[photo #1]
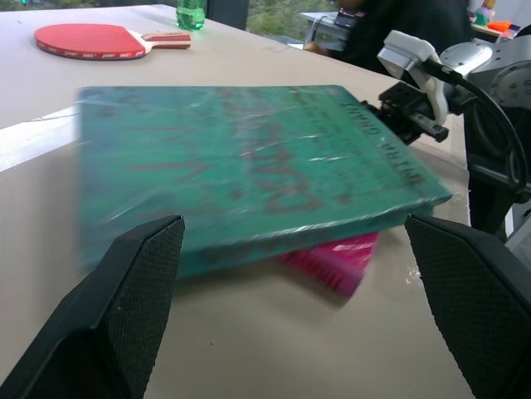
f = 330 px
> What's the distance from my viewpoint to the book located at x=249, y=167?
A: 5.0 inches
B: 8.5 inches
B
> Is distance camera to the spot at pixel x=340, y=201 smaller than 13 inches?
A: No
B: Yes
B
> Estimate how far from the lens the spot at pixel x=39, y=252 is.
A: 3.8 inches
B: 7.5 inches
B
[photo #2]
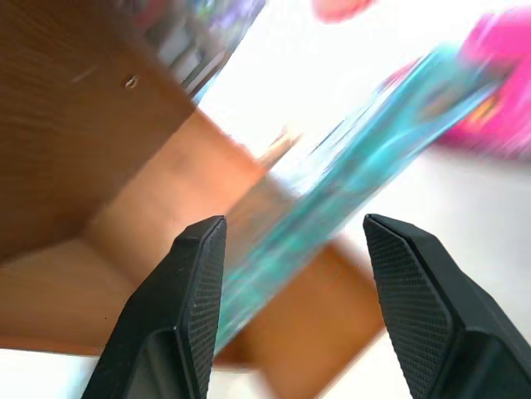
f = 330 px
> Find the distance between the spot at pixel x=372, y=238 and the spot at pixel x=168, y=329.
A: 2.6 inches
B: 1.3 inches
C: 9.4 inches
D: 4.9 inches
A
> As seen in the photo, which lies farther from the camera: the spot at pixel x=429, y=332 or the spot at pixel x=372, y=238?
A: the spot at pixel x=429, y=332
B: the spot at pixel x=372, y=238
B
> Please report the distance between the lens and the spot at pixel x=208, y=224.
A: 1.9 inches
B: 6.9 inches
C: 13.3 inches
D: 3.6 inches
D
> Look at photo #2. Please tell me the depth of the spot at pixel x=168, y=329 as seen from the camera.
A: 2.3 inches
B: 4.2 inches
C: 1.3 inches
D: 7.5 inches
A
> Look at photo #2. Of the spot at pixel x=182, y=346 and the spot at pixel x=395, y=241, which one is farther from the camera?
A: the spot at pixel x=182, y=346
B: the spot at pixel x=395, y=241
B
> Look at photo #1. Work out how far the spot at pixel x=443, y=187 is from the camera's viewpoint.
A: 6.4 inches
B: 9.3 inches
B
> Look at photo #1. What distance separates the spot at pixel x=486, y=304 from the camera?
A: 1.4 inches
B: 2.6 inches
B
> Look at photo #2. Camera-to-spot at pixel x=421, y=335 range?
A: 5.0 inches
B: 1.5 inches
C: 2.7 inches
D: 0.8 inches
C
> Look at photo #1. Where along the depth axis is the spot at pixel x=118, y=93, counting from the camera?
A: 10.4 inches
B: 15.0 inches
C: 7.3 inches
A
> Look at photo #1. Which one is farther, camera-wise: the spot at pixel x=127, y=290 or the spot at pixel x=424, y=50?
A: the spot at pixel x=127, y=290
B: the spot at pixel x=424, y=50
B
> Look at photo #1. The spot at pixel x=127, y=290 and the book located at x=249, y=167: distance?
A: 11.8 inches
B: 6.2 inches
B
